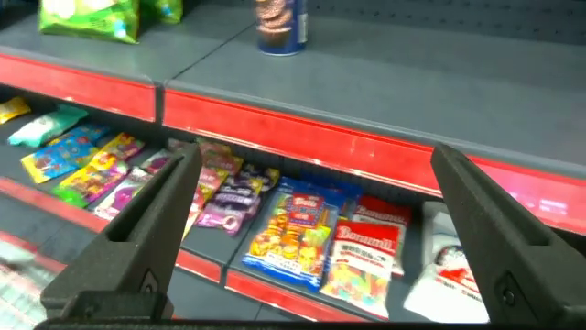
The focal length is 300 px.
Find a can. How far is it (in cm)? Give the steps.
Pixel: (278, 22)
Endpoints: (256, 27), (307, 27)
Span in the image = 307 - 256 = 51 px
Actual span ≈ 6.2 cm
Distance from the camera = focal length × actual span / span in the image = 300 × 6.2 / 51 = 36.5 cm
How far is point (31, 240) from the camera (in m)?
1.139
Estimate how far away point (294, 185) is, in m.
0.730
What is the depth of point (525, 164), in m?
0.229
